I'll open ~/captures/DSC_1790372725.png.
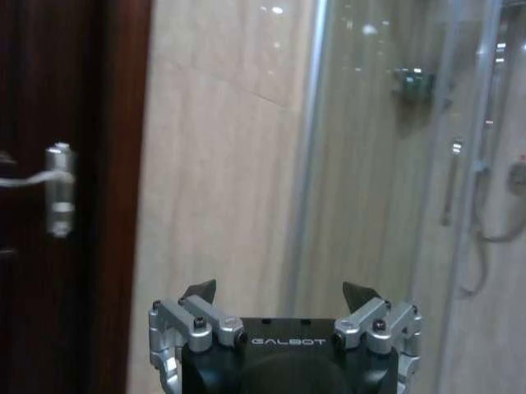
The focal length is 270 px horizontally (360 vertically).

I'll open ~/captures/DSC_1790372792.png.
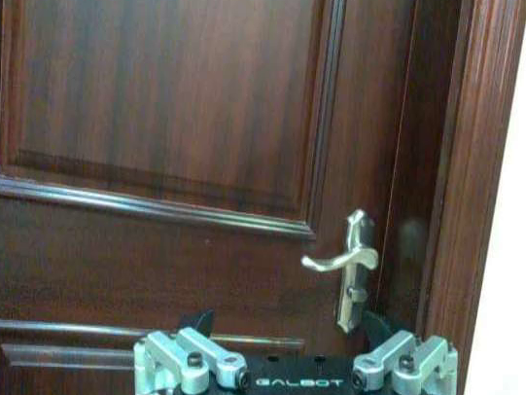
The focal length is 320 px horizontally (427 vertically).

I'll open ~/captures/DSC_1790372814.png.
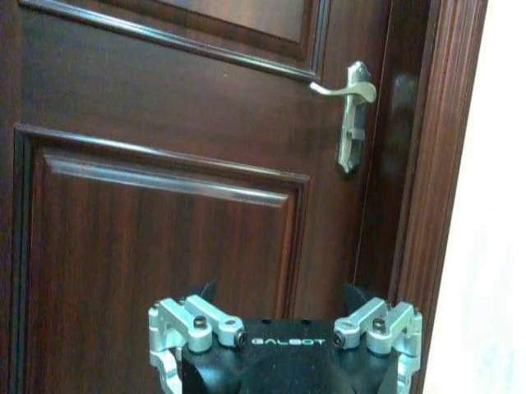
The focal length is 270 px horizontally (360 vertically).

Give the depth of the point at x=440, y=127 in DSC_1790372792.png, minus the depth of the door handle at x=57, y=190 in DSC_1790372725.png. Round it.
-13 centimetres
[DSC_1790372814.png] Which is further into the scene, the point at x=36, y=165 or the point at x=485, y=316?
The point at x=485, y=316
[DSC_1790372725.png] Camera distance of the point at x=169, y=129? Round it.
59 centimetres
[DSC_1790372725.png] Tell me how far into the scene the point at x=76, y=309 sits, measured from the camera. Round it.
60 centimetres
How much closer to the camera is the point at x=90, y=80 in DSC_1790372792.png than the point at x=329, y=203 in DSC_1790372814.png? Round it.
8 centimetres
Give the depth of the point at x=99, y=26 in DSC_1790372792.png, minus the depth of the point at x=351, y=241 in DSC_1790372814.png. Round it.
-9 centimetres
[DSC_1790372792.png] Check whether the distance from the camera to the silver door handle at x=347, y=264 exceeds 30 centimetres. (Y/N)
Y
